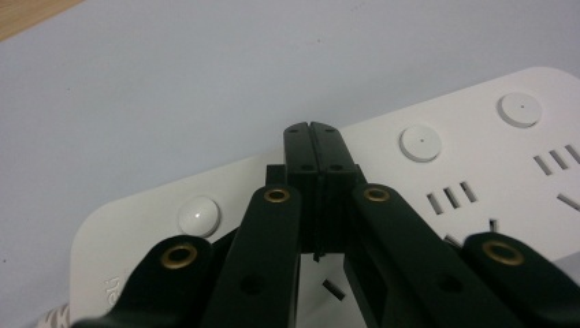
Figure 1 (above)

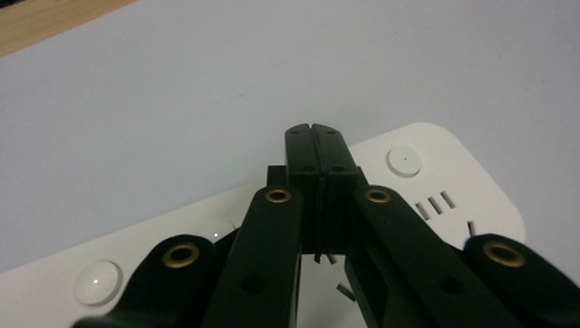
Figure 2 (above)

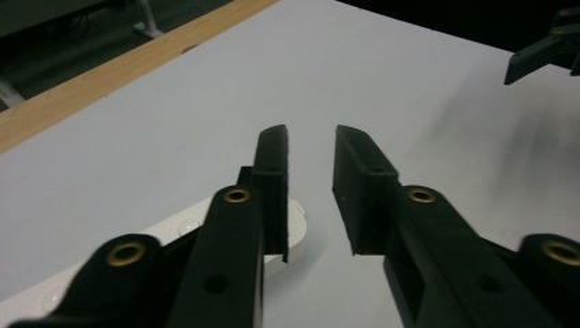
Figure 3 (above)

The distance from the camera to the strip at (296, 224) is 0.215 m.
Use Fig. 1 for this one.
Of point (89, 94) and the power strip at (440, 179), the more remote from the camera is point (89, 94).
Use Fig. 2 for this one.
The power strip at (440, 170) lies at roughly 0.131 m from the camera.
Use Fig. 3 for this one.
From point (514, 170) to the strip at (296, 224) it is 0.232 m.
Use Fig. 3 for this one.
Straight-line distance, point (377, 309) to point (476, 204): 0.138 m.
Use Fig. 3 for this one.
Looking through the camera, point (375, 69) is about 0.398 m away.
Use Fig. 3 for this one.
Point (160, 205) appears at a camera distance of 0.258 m.
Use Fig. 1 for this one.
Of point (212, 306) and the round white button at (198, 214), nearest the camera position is point (212, 306).
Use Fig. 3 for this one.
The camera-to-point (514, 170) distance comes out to 0.290 m.
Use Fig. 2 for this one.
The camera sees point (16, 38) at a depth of 0.236 m.
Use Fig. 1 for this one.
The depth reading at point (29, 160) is 0.158 m.
